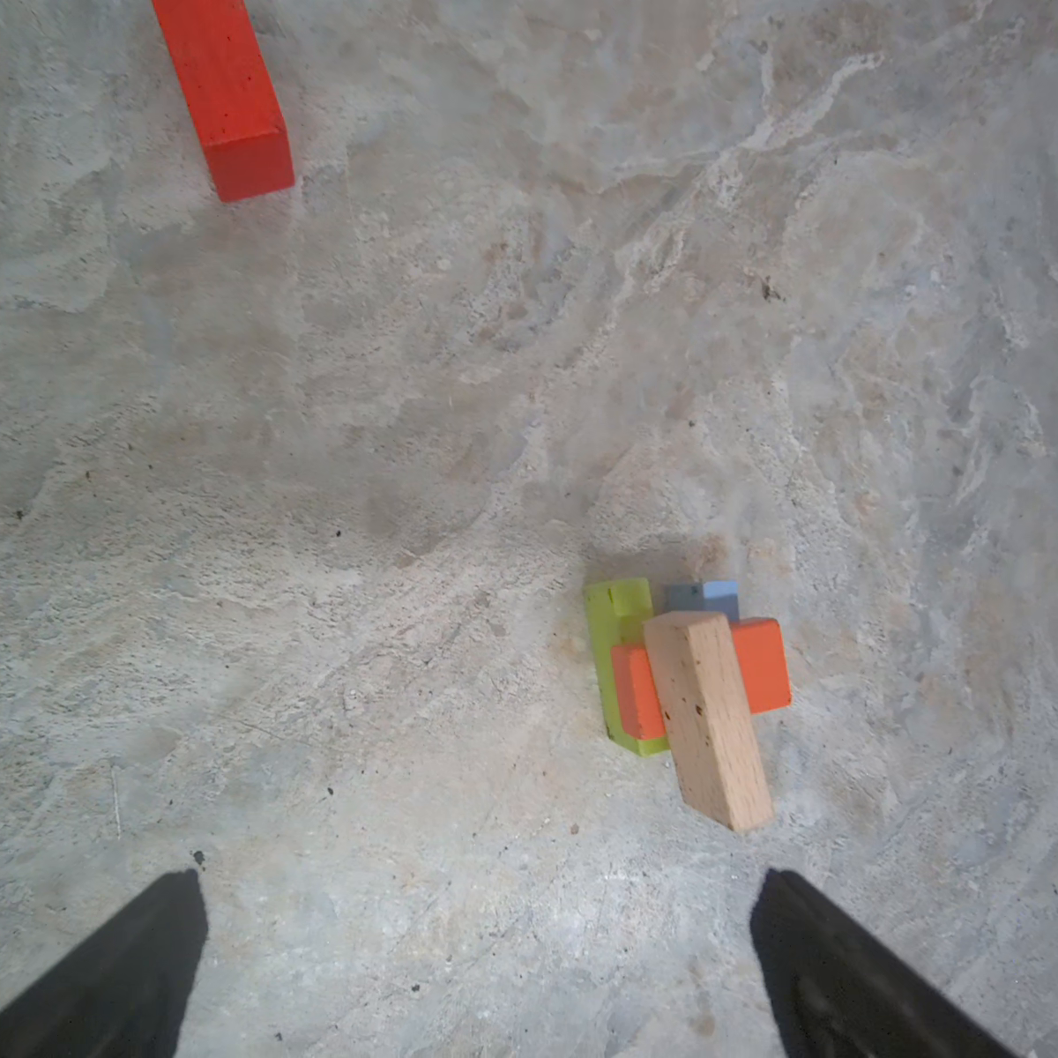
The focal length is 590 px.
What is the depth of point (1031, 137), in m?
0.303
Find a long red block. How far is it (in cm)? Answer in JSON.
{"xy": [235, 115], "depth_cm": 20.2}
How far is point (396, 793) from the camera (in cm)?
22.9
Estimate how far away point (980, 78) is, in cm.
29.9
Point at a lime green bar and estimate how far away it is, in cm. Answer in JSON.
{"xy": [617, 600], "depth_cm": 21.9}
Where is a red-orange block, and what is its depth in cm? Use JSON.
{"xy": [758, 641], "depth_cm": 21.1}
